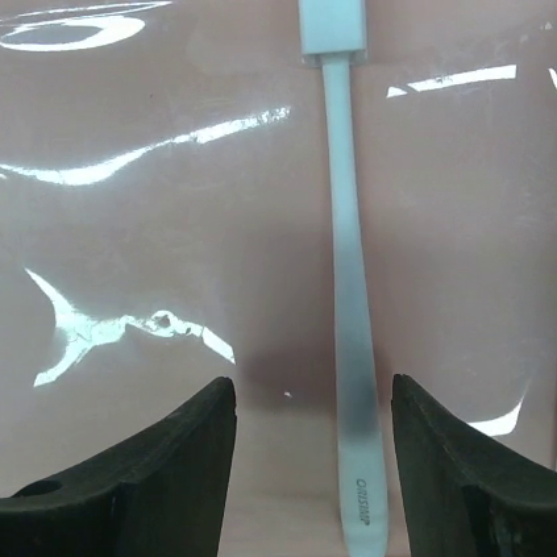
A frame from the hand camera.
How far apart are the fingertips and the toothbrush at column 333, row 25?
9.2 cm
